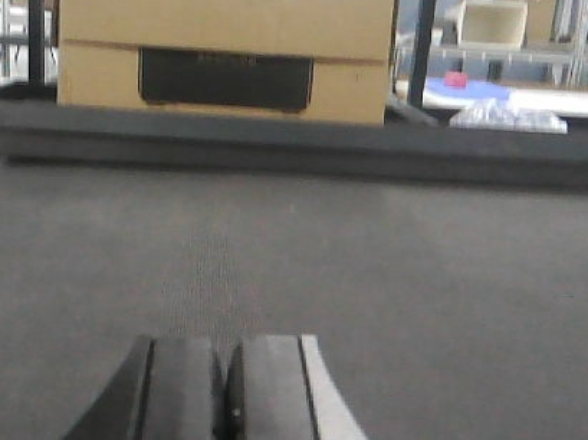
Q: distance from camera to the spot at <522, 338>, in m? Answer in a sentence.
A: The z-distance from the camera to the spot at <522, 338> is 0.551 m.
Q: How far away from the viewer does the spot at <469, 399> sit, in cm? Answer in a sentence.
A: The depth of the spot at <469, 399> is 45.9 cm.
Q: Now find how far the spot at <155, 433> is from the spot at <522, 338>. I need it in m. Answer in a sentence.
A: The vector from the spot at <522, 338> to the spot at <155, 433> has a length of 0.505 m.
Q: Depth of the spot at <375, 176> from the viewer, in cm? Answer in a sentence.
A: The camera sees the spot at <375, 176> at a depth of 97.1 cm.
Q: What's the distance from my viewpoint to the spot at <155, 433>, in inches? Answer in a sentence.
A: The camera sees the spot at <155, 433> at a depth of 3.3 in.
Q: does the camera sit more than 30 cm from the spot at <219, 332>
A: Yes.
